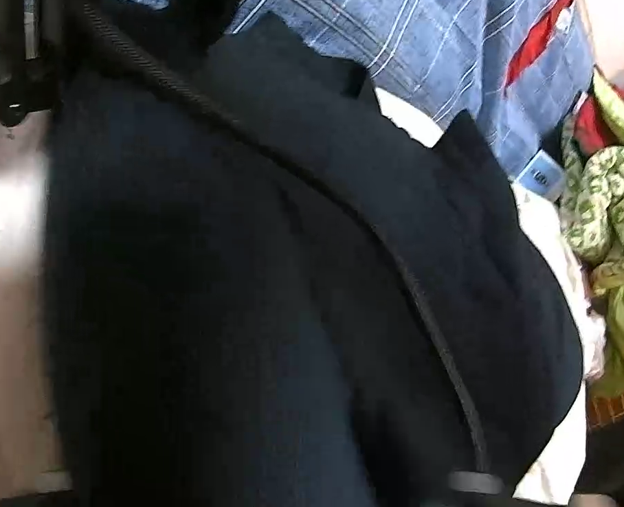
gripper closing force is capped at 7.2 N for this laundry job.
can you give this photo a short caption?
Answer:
black garment among colorful fabrics
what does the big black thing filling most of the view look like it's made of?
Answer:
soft dark fabric
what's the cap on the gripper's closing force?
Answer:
the closing force is capped at 7.2 N.
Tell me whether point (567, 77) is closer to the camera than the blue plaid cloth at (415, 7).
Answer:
nope
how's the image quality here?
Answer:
it's a bit soft and blurry, with the dark areas losing a lot of detail and a bright patch at the left.
